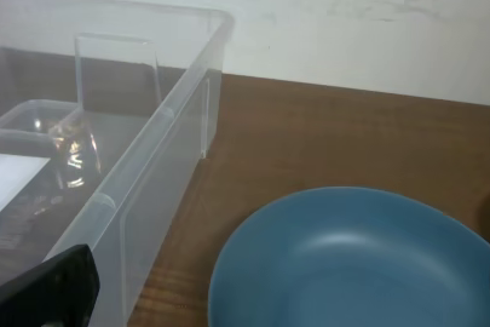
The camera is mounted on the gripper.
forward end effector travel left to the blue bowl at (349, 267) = 16 centimetres
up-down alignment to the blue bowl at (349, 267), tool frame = down by 16 centimetres
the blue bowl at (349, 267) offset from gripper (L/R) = right by 5 centimetres
